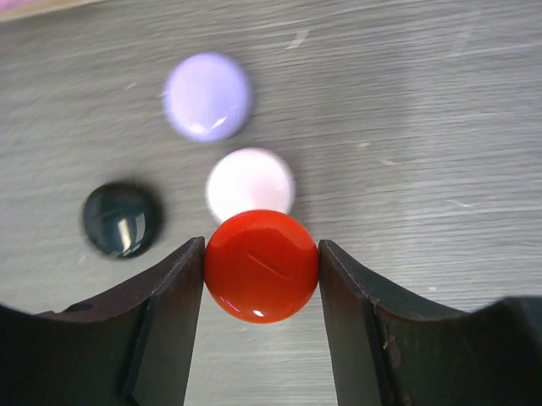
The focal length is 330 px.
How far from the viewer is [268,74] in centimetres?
19.7

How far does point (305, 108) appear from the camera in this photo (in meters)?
0.20

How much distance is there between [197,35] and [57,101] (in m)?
0.10

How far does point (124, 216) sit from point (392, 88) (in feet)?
0.57

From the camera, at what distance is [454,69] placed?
186 mm

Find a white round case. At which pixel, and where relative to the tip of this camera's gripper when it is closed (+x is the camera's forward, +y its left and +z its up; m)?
(251, 179), offset (0.038, 0.006, 0.033)

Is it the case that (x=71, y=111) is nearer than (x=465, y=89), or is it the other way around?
(x=465, y=89)

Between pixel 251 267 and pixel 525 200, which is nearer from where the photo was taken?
pixel 251 267

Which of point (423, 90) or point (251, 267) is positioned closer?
point (251, 267)

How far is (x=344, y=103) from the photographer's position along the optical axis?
194 mm

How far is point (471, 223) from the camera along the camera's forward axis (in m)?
0.19

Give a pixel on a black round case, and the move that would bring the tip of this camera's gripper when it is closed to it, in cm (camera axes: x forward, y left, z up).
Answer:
(123, 220), offset (4.7, 8.3, 1.0)

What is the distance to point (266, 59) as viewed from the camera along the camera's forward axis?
0.645 feet

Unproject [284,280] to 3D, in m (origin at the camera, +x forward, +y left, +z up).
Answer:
(0.132, -0.007, -0.029)

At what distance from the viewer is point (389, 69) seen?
190 millimetres

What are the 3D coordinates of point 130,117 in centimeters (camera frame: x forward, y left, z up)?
(21.0, 8.6, 5.7)

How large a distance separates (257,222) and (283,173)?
5.9 centimetres

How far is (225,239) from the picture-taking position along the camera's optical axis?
0.13m

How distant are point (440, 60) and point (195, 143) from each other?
15.1 centimetres
